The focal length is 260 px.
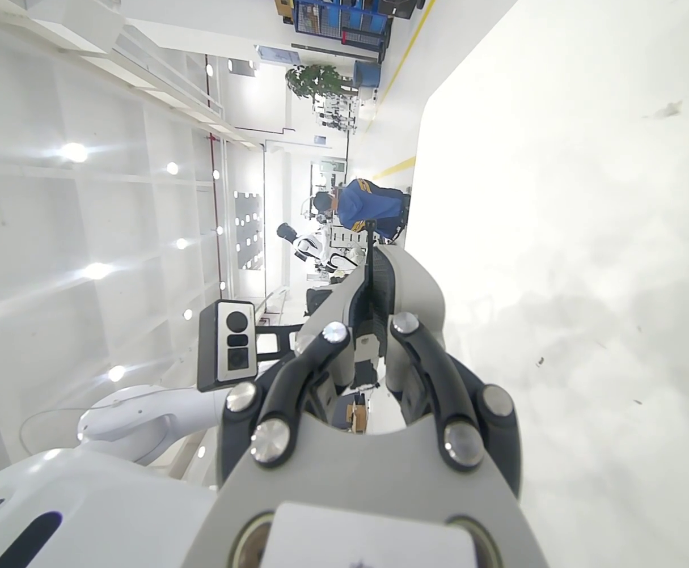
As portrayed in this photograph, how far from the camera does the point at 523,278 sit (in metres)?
0.244

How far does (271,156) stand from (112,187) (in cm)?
358.1

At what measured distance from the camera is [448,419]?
0.201 feet

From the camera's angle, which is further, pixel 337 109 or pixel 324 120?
pixel 324 120

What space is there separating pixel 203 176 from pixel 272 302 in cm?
360.4

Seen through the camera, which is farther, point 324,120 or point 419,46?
point 324,120

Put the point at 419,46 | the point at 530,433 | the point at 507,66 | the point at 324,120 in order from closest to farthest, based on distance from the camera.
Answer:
1. the point at 530,433
2. the point at 507,66
3. the point at 419,46
4. the point at 324,120

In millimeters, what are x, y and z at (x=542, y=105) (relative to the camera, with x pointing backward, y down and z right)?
(-217, -177, 196)

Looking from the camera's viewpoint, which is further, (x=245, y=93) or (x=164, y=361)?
(x=245, y=93)

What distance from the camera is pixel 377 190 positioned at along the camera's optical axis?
2294mm

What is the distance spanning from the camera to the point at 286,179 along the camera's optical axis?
22.905 ft

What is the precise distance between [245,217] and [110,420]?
729.4 centimetres

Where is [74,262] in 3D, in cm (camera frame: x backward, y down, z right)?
(-392.7, -32.9, -372.4)

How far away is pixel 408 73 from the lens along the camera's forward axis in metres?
2.822

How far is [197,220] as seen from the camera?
20.123 ft

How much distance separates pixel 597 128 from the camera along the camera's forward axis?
167 mm

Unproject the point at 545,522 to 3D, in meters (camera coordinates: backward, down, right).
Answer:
(-0.221, 0.207, 0.176)

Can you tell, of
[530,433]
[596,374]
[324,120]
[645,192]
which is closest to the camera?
[645,192]

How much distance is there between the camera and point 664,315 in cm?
13.4

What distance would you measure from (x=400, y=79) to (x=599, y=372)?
4.204 m

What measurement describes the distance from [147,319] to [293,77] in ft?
17.369

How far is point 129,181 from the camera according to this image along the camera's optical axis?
4.607 m

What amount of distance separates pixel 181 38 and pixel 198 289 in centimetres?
465.2
